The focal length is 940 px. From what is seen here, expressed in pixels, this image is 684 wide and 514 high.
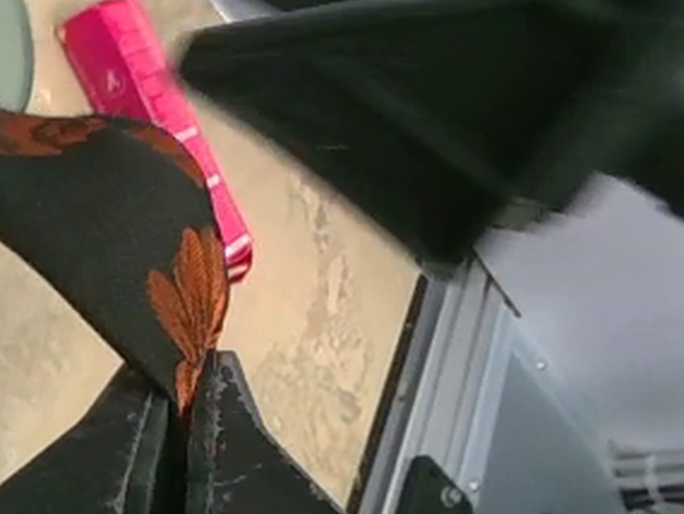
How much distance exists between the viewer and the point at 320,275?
0.638 metres

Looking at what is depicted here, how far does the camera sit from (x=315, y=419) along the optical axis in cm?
60.0

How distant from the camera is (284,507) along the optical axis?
0.270 feet

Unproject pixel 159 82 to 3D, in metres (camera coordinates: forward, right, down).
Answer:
(0.503, -0.101, -0.096)

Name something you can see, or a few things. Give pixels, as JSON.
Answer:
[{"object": "spotted tie", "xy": [104, 219]}]

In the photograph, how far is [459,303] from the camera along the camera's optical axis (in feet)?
2.503

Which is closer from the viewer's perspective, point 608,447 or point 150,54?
point 150,54

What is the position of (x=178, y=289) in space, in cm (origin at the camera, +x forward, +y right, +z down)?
(12.9, -2.3, 0.4)

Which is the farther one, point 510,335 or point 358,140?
point 510,335

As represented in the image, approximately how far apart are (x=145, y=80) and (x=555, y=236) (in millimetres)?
388

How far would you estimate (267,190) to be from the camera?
61.5 cm

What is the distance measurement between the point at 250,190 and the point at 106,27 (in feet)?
0.512

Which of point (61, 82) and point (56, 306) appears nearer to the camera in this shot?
point (56, 306)

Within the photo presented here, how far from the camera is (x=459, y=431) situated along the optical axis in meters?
0.716

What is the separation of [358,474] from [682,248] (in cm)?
30.4

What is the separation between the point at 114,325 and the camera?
0.390 ft

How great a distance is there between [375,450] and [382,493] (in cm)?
2.9

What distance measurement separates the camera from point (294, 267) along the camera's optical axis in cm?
61.7
